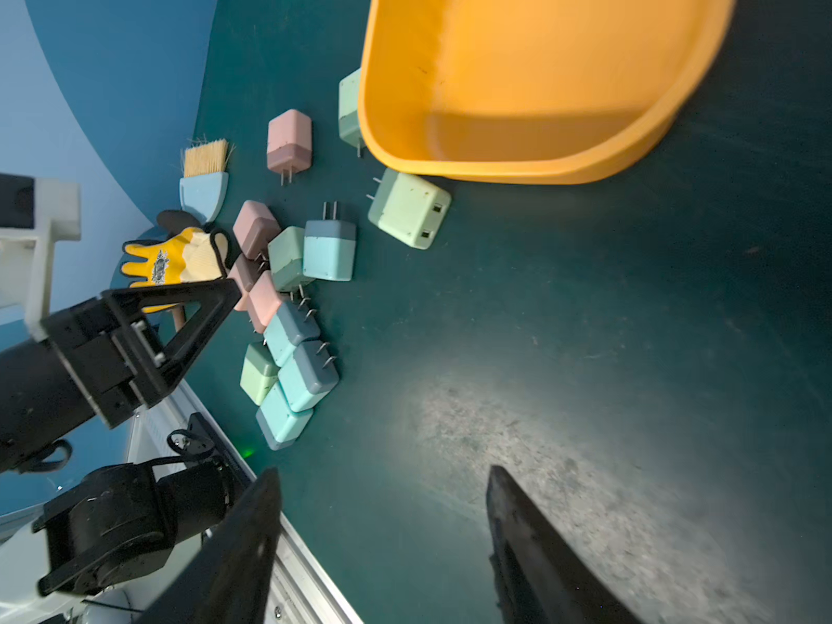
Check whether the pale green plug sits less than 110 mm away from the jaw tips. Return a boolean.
false

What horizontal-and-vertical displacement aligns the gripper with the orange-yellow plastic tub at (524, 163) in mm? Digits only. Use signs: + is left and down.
[-58, -69]

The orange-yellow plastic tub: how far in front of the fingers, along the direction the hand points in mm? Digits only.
95

